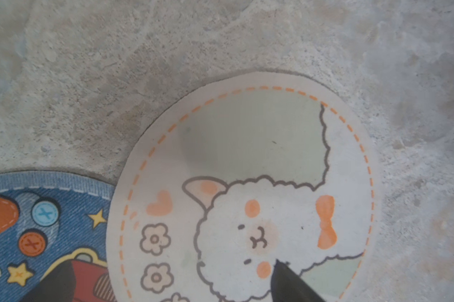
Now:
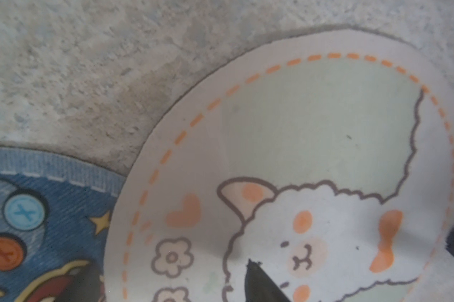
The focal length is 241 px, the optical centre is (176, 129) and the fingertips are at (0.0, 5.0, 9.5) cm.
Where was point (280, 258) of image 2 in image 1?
[240, 238]
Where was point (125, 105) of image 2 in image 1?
[111, 135]
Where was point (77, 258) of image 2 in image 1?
[82, 246]
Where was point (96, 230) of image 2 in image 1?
[94, 224]
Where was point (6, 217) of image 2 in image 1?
[33, 217]
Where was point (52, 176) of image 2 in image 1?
[62, 187]
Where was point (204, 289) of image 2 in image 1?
[182, 264]
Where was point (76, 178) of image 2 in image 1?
[78, 187]
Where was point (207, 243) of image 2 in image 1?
[180, 227]
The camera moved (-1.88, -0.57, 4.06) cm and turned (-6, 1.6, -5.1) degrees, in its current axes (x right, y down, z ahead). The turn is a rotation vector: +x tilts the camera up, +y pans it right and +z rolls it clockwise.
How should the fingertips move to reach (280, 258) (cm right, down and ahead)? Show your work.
Match in image 1: (240, 238)
Lens distortion: small
Corrected for the turn = (240, 238) rotated by (6, -1.6, 5.1) degrees = (222, 213)
Disparity in x = 222 - 280 = -58 px
Pixels from centre = 222 - 176 = 46 px
Depth = (focal length · move right - pixels from centre · move ahead) / disparity = (241 · (-1.88) - 46 · 4.06) / (-58) = (-453.08 - 186.76) / (-58) = -639.84 / (-58) = 11.0 cm
Right of the camera ≈ 4.8 cm
Down from the camera ≈ 5.5 cm
Offset = (right, down, depth) - fingertips = (4.8, 5.5, 11.0) - (0.0, 5.0, 9.5) = (4.8, 0.5, 1.5) cm
Would closing now pinch that exact spot? maybe
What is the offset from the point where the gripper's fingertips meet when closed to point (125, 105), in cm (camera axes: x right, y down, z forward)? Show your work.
Match in image 1: (111, 135)
Lens distortion: small
Corrected for the turn = (111, 135) rotated by (6, -1.6, 5.1) degrees = (104, 104)
Disparity in x = 104 - 125 = -21 px
Pixels from centre = 104 - 176 = -72 px
Depth = (focal length · move right - pixels from centre · move ahead) / disparity = (241 · (-1.88) - (-72) · 4.06) / (-21) = (-453.08 - (-292.32)) / (-21) = -160.76 / (-21) = 7.7 cm
Right of the camera = (x - centre x) · depth / focal length = (125 - 176) · 7.7 / 241 = -1.6 cm
Down from the camera = (y - centre y) · depth / focal length = (105 - 129) · 7.7 / 241 = -0.8 cm
Offset = (right, down, depth) - fingertips = (-1.6, -0.8, 7.7) - (0.0, 5.0, 9.5) = (-1.6, -5.8, -1.8) cm
Would closing now pinch that exact spot? no
